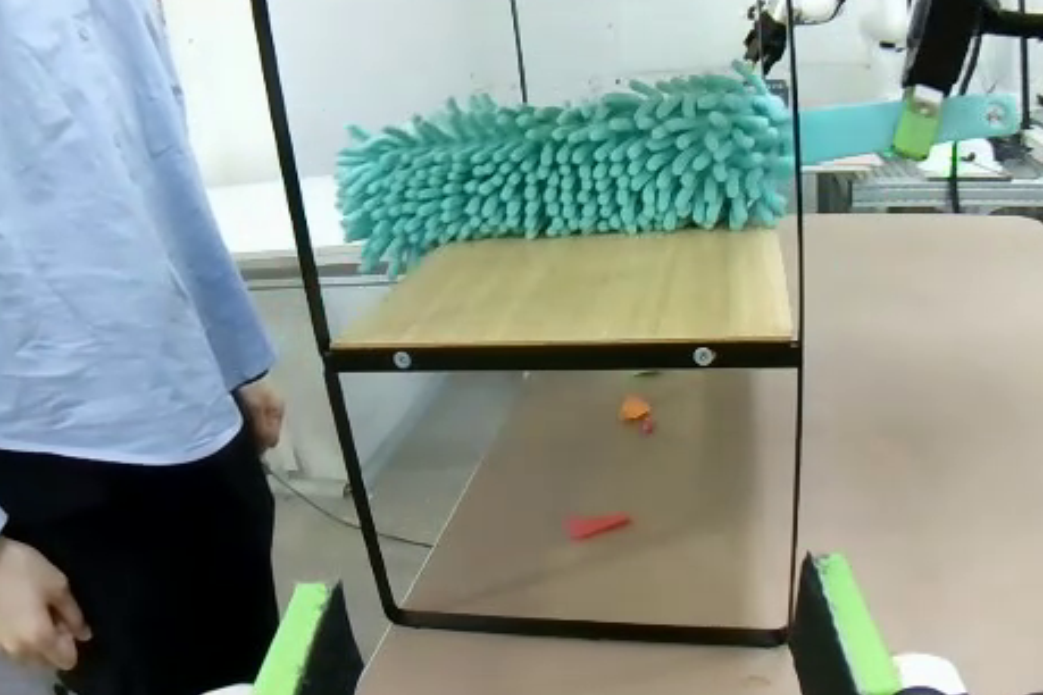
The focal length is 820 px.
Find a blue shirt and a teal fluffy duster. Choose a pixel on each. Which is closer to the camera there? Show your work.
Blue shirt: pixel (10, 278), depth ≈ 46.3 cm
Teal fluffy duster: pixel (691, 148), depth ≈ 40.9 cm
Comparison: 40.9 < 46.3
Answer: teal fluffy duster
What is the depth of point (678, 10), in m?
3.09
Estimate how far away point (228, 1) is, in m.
1.73
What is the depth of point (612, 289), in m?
0.38
